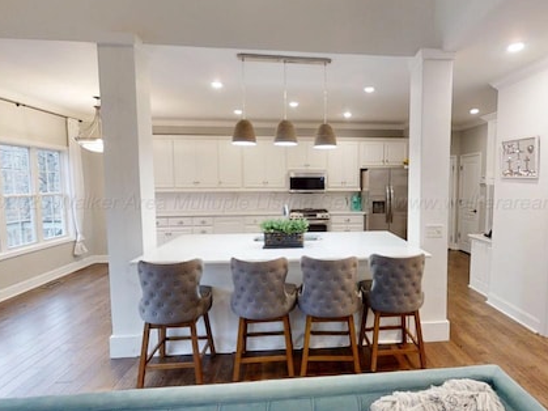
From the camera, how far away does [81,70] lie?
358 centimetres

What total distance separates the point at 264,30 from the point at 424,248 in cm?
239

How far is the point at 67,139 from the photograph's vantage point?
575cm

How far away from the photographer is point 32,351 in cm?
323

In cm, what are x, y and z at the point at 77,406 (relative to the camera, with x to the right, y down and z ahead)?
(-63, 67, 119)

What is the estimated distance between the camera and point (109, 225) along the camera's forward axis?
9.66ft

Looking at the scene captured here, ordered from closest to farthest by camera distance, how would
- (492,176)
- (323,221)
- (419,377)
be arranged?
(419,377) → (492,176) → (323,221)

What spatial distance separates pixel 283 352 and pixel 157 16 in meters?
3.03

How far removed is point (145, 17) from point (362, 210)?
4493 millimetres

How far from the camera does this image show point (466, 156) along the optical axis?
6.16 meters

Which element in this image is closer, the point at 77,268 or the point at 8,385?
the point at 8,385

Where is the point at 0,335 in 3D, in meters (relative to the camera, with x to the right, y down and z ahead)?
(-2.61, 1.27, 3.62)

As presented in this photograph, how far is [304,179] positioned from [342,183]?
2.39 feet

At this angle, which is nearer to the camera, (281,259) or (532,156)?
(281,259)

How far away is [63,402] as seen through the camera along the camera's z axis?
1203 millimetres

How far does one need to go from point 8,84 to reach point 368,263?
4.54m

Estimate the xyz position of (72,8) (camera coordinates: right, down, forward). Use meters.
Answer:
(-1.57, -1.57, 2.84)

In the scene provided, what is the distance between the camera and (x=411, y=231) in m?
3.03

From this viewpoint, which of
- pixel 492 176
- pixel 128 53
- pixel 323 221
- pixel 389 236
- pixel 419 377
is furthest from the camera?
pixel 323 221

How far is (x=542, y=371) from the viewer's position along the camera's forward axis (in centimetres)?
229

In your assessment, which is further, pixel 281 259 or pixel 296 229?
pixel 296 229

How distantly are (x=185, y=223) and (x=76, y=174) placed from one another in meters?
1.86

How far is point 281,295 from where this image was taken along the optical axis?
238 cm
